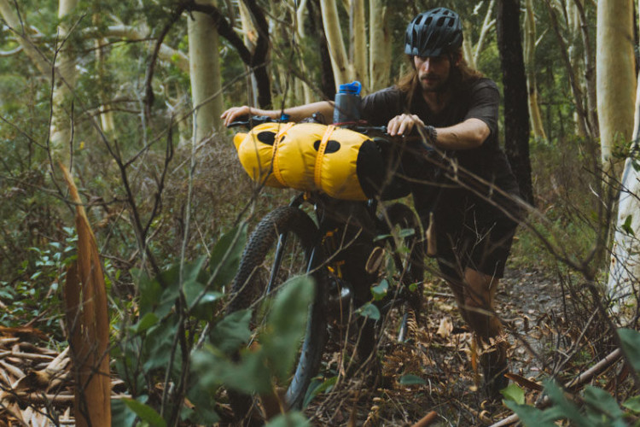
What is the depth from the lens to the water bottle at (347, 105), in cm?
282.8
